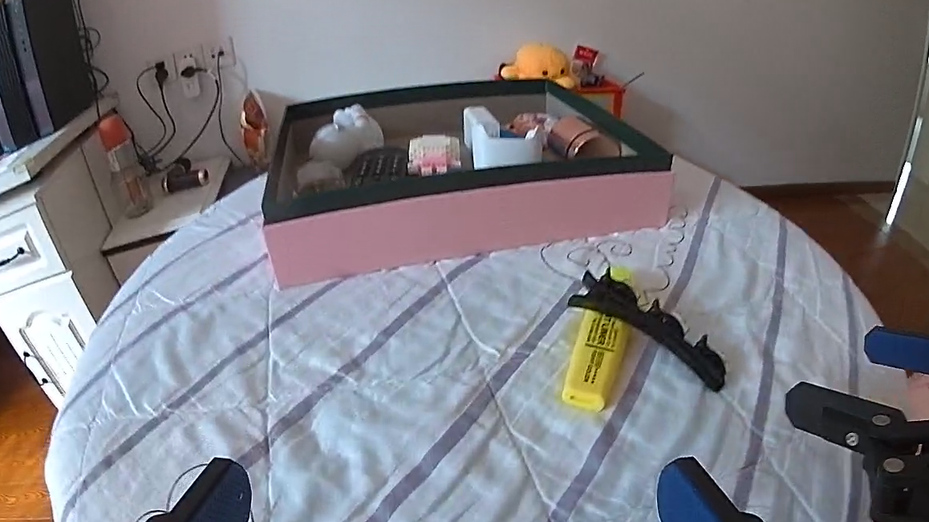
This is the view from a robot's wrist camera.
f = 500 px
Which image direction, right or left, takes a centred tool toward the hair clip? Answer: right
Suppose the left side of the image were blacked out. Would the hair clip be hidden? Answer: no
